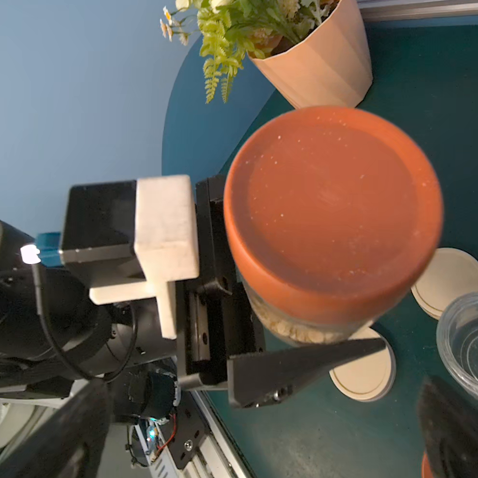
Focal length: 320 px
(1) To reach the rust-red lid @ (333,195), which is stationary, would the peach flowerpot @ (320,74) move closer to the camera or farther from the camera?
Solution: closer
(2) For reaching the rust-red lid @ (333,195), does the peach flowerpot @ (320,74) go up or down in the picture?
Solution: down
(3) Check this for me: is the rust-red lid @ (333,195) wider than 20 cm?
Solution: no
